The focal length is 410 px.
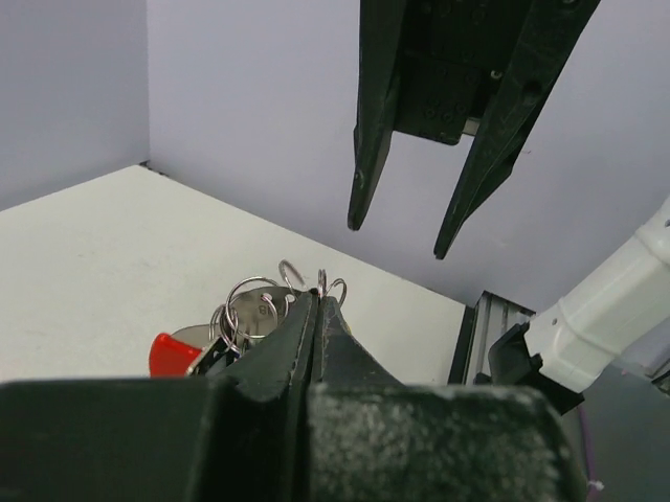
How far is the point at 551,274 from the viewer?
67.2cm

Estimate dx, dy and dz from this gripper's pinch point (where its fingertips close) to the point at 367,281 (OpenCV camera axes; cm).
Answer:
(6.3, 2.6, 53.5)

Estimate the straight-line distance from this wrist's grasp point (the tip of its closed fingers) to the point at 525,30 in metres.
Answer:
0.134

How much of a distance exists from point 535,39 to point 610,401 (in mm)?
606

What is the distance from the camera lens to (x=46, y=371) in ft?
1.396

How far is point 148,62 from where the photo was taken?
788mm

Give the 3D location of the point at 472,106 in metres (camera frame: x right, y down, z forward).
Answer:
(0.072, -0.077, 0.211)

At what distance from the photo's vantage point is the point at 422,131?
0.768ft

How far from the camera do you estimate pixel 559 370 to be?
36.2 cm

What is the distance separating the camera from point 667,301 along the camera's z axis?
0.317 meters

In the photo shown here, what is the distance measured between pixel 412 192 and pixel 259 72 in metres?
0.339

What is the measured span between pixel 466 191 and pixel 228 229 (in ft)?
1.932

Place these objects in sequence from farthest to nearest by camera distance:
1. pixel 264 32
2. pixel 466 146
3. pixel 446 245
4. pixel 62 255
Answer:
1. pixel 264 32
2. pixel 466 146
3. pixel 62 255
4. pixel 446 245

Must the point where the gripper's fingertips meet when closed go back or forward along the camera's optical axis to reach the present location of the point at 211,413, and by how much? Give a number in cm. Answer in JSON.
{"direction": "back", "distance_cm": 11.3}

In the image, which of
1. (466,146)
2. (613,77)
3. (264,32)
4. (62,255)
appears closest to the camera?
(613,77)

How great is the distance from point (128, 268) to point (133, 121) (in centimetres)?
38.2

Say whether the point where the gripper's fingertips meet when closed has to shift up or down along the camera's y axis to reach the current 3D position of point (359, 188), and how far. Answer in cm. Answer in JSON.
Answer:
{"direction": "up", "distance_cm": 4.9}

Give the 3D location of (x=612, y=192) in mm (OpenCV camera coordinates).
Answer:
(402, -90, 584)

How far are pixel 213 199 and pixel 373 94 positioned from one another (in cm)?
65.7

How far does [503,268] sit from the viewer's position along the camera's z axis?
27.51 inches

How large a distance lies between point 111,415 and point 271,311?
0.123 meters

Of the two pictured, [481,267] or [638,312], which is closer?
[638,312]

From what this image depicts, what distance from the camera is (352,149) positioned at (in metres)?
0.710

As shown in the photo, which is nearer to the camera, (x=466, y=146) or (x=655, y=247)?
(x=655, y=247)

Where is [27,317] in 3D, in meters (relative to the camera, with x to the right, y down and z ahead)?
(-0.356, 0.072, 0.475)

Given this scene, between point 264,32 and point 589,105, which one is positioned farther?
point 264,32

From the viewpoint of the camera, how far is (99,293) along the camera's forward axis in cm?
53.1
